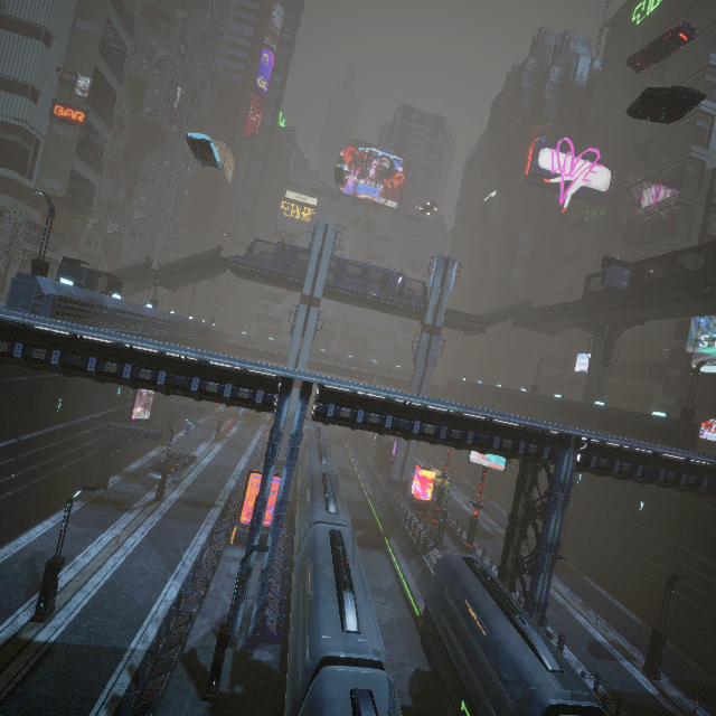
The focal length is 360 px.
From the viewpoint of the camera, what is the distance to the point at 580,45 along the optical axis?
7756 centimetres

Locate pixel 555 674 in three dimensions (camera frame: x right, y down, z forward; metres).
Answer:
(9.95, 15.92, 18.03)

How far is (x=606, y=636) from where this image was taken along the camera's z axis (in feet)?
72.3

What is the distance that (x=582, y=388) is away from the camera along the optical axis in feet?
176

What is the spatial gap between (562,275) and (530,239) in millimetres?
14768

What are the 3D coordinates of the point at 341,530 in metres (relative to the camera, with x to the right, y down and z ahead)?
(-0.83, 8.82, 18.27)

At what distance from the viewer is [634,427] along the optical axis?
29.0 m

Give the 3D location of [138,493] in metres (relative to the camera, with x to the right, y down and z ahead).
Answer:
(-16.65, 10.29, 27.11)

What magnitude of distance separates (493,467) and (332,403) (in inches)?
602

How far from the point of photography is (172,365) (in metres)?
14.7

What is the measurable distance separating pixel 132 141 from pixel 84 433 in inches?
2137

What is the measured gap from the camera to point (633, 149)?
5409 cm

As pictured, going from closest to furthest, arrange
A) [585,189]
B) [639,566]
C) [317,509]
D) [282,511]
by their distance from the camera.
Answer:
[282,511] < [317,509] < [639,566] < [585,189]

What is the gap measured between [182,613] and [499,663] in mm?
13505

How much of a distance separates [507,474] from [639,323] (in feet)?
69.4

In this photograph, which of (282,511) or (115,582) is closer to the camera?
(282,511)

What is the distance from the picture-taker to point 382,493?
3956cm

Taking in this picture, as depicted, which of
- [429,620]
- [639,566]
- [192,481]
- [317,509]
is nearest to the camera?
[429,620]

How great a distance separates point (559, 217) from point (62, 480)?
85.7 meters

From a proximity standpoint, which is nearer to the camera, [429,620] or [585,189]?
[429,620]

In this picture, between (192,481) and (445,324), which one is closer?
(192,481)

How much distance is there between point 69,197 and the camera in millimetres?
40906

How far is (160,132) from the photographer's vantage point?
5644 cm
